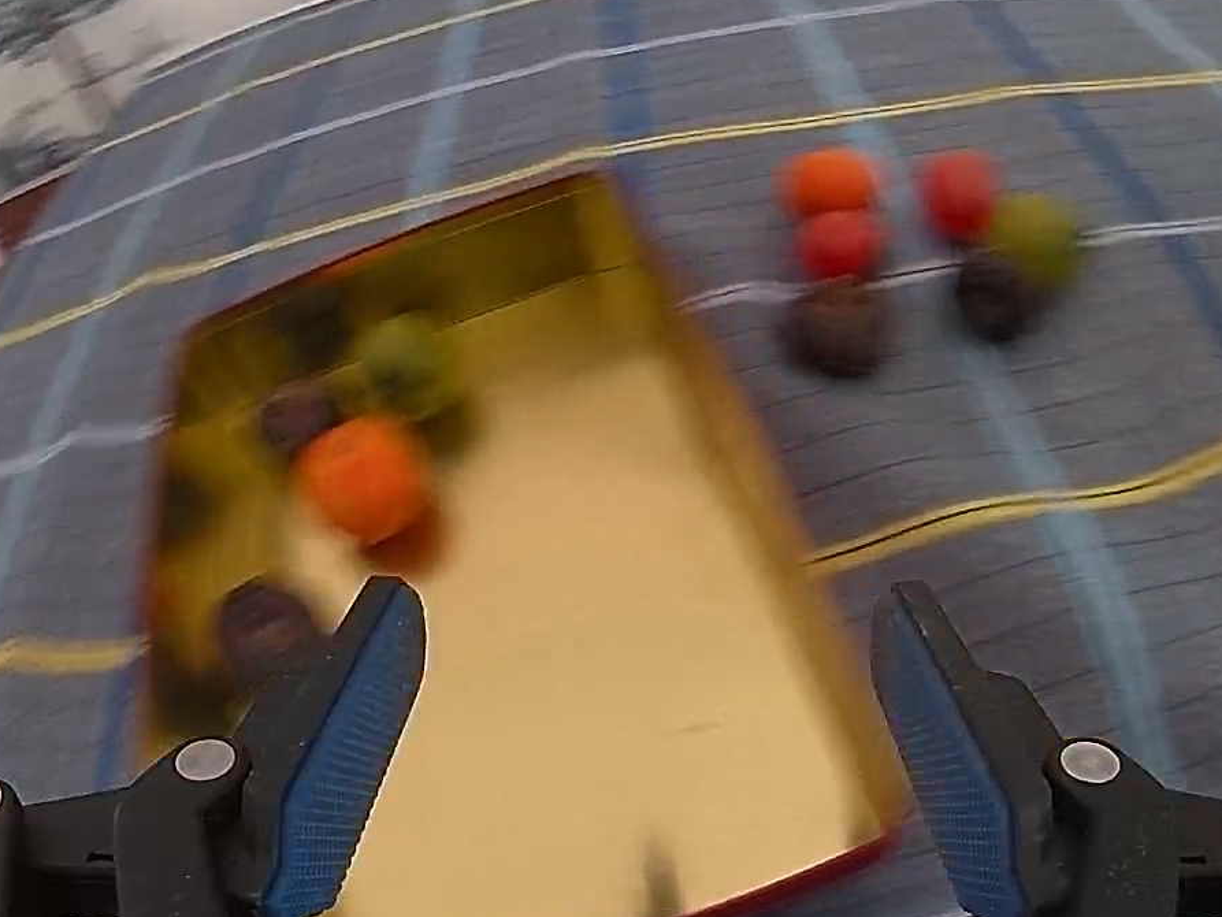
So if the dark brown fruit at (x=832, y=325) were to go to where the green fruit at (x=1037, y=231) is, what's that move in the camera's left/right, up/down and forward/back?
Right: 2.9 in; up: 1.3 in; back: 0.1 in

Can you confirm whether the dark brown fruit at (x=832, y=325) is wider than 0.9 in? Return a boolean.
True

